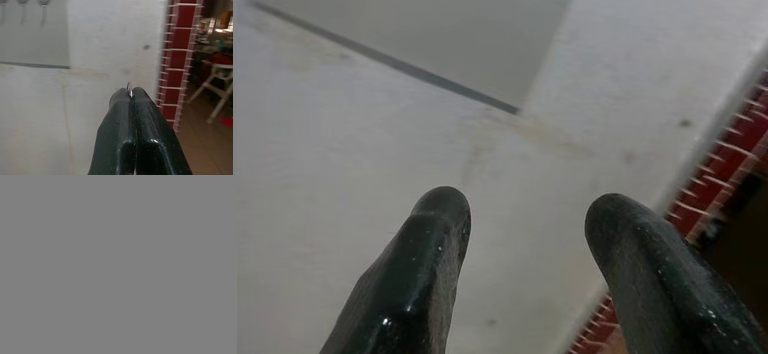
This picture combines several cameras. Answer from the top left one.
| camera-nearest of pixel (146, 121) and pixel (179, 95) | Pixel (146, 121) |
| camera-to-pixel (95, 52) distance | 0.404 m |
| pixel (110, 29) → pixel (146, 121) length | 0.353 m |
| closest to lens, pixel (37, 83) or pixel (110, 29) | Pixel (110, 29) |
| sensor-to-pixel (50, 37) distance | 0.405 m |
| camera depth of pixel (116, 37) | 0.381 m |
